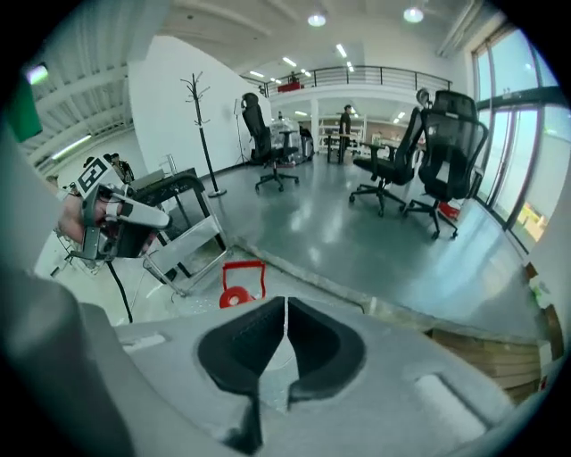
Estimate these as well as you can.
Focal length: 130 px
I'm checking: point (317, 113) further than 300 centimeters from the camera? Yes
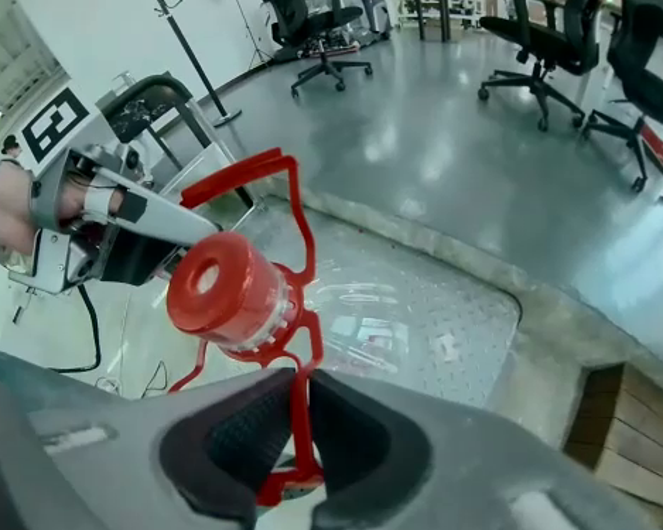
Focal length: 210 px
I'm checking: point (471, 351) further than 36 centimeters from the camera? Yes
